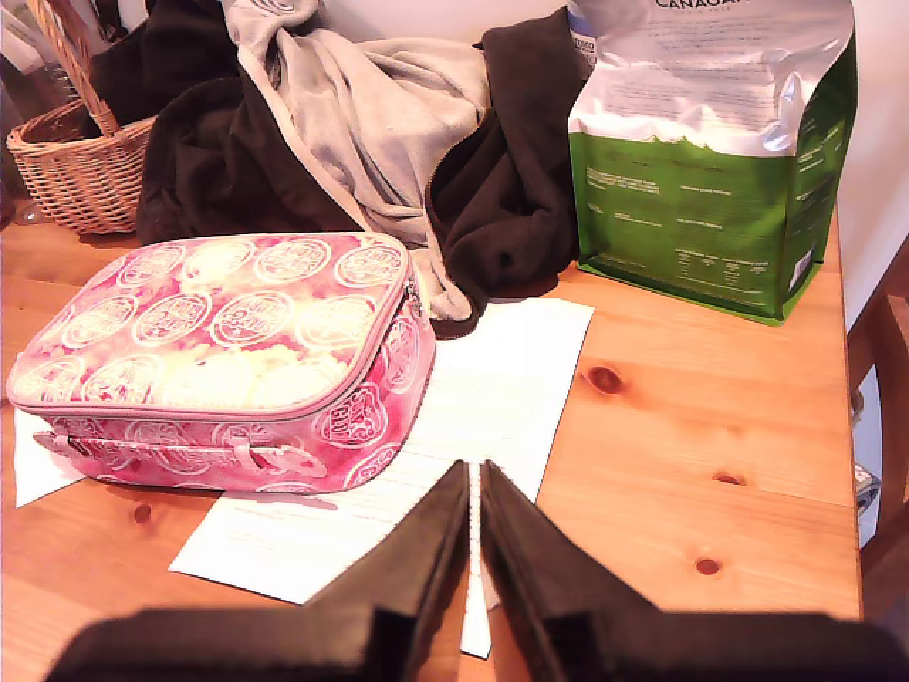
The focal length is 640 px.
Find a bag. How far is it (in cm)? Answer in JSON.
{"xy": [260, 363], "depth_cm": 38.8}
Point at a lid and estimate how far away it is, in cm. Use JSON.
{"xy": [250, 326], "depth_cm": 41.7}
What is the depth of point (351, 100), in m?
0.604
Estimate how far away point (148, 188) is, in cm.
63.4
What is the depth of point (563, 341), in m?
0.504
